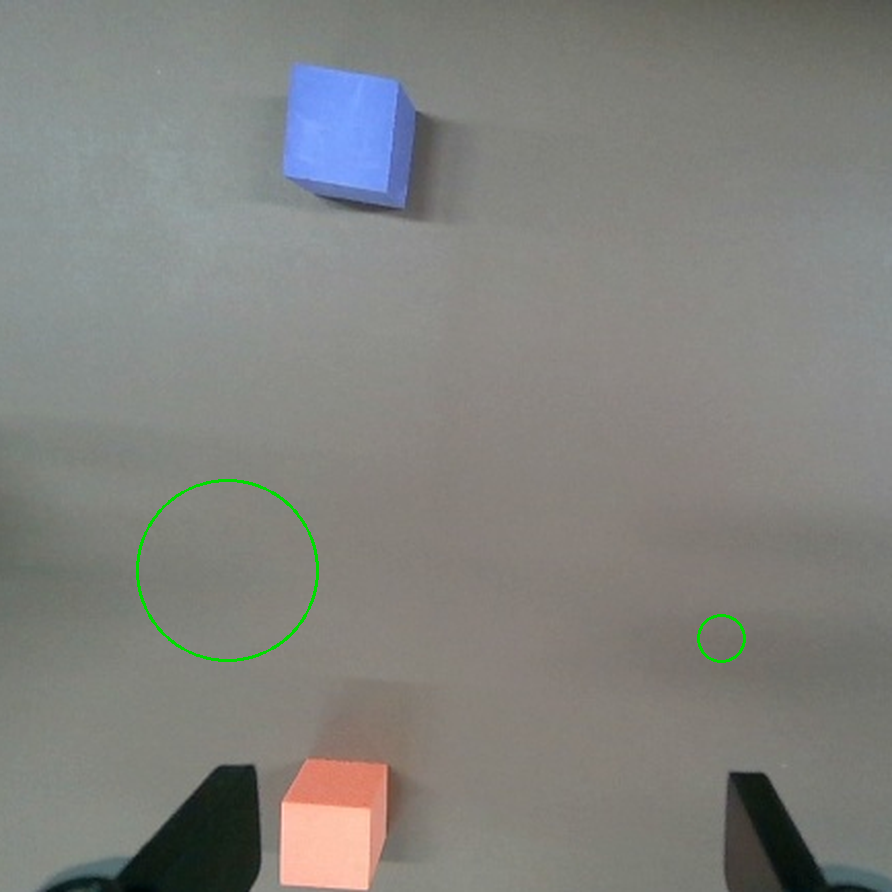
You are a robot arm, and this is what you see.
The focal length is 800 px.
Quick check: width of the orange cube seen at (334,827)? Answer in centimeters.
around 7.7 cm

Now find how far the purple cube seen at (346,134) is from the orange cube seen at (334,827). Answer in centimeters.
around 43.6 cm

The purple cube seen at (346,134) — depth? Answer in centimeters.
around 44.1 cm

